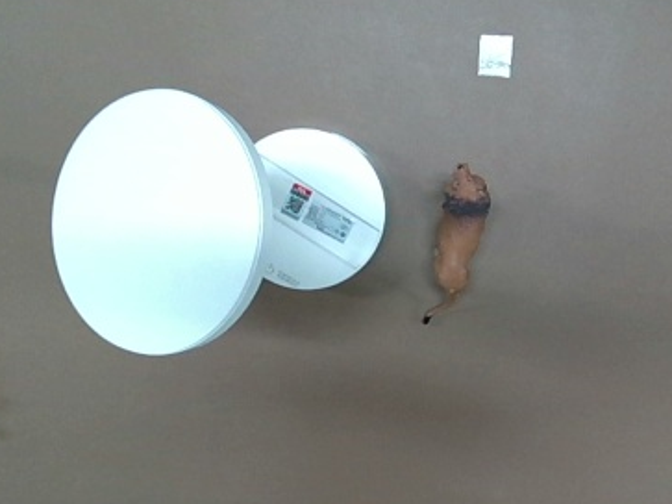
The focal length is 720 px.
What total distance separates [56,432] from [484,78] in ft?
1.47

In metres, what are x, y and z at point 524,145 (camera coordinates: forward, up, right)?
(0.532, 0.080, 0.143)

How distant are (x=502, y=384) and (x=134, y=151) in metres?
0.36

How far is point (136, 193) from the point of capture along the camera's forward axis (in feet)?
1.08

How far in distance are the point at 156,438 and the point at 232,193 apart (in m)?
0.36

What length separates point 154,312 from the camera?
327mm

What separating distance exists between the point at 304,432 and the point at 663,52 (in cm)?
40.6

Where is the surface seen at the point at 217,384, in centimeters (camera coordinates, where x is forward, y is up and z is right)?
(59.3, -10.8, -9.4)

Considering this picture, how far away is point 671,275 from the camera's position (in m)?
0.53

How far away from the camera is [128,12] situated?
1.820ft

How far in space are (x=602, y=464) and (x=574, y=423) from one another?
4.3 centimetres

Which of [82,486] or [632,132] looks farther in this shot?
[82,486]

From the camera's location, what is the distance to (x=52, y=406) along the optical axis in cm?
61.4

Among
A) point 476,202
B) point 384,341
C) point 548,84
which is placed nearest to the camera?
point 476,202

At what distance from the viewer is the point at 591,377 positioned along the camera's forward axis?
0.55m

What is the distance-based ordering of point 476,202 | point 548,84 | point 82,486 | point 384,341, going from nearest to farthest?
point 476,202
point 548,84
point 384,341
point 82,486

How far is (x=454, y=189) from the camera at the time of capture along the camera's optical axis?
491 mm

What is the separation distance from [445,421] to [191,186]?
34.0 centimetres

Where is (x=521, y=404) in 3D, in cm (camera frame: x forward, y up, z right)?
(56.4, -12.4, 15.0)

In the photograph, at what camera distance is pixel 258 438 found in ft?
1.96

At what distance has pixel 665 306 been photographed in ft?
1.76

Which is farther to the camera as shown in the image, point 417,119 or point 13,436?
point 13,436
